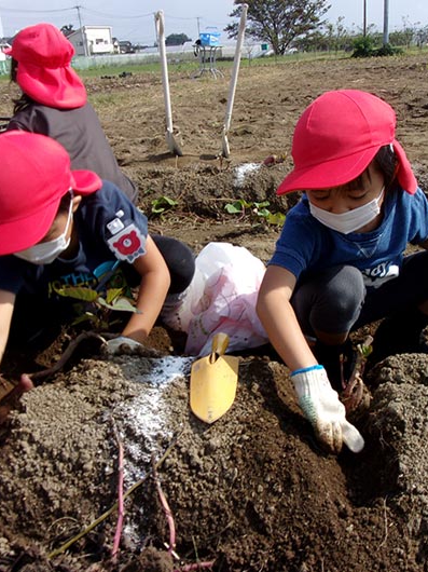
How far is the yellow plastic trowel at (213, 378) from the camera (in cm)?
145.8
